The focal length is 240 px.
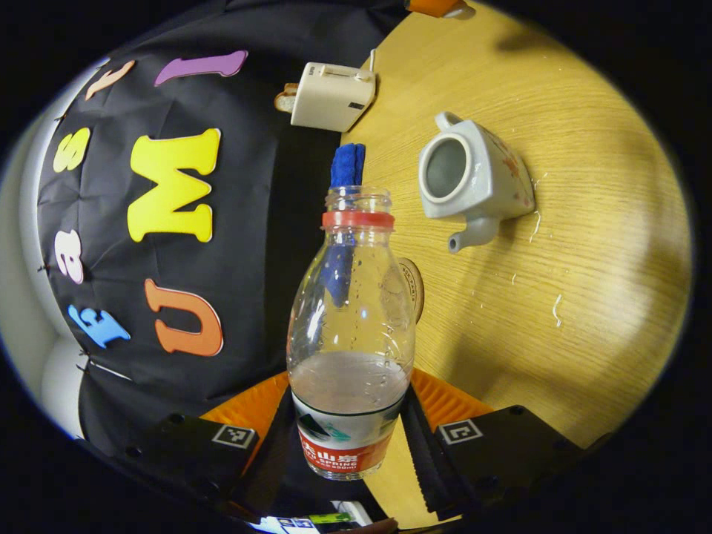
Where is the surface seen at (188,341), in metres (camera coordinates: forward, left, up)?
(0.581, 0.538, -0.272)

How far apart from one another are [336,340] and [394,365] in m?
0.029

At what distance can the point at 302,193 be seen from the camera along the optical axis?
22.50 inches

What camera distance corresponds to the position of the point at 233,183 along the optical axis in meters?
0.505

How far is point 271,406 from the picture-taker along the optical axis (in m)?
0.086

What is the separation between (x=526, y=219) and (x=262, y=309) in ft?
2.121

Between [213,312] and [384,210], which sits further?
[213,312]

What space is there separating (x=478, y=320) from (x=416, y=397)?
137 mm

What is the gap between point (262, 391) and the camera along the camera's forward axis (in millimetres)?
98

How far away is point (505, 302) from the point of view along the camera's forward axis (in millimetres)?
173

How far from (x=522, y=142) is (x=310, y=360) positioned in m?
0.248

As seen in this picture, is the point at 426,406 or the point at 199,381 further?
the point at 199,381

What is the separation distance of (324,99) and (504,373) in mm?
555

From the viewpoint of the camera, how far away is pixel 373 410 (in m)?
0.084

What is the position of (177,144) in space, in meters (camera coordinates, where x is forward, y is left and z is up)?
(0.408, 0.476, 0.380)

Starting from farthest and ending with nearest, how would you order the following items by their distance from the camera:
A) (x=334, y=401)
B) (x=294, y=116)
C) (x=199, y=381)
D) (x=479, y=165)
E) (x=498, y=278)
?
(x=199, y=381)
(x=294, y=116)
(x=498, y=278)
(x=479, y=165)
(x=334, y=401)

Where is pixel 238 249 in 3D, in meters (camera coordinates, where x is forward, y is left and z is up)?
(0.564, 0.310, 0.053)

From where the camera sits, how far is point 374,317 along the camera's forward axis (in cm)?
9.0

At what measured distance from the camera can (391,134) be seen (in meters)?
0.385

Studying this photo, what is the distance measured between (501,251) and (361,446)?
0.650ft

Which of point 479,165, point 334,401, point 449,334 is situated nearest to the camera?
point 334,401

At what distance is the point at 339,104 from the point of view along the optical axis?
370mm

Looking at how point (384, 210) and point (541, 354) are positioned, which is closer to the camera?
point (384, 210)
